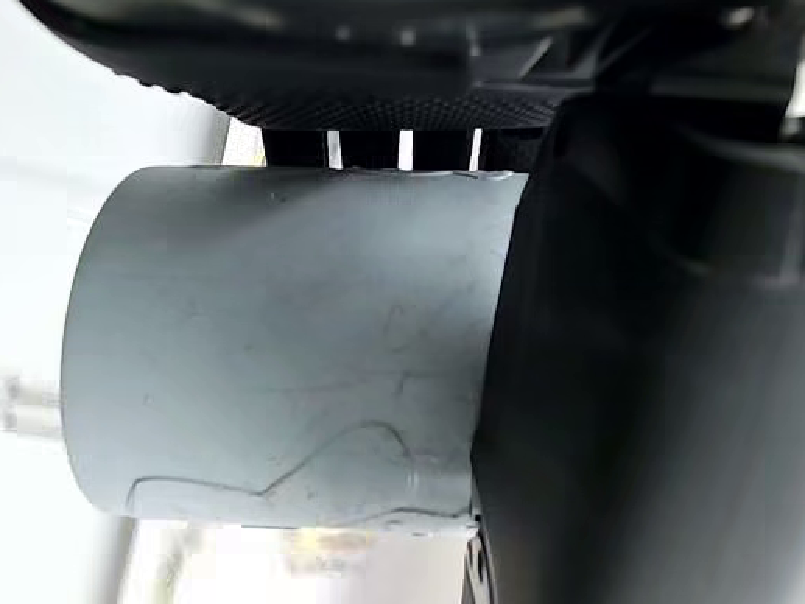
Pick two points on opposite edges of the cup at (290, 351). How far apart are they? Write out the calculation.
Real size ~ 6.0 cm
Edges: (286, 527), (295, 172)
Size in pixels = sqrt((295 - 286)**2 + (527 - 172)**2) = 355 px
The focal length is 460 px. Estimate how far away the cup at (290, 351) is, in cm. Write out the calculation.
Distance = focal length * real size / size in pixels = 460 * 6.0 / 355 = 7.8 cm
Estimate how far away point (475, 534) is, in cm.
7.4
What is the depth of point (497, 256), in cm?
7.4
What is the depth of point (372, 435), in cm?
6.9
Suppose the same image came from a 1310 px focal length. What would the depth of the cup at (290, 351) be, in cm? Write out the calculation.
Distance = focal length * real size / size in pixels = 1310 * 6.0 / 355 = 22.1 cm
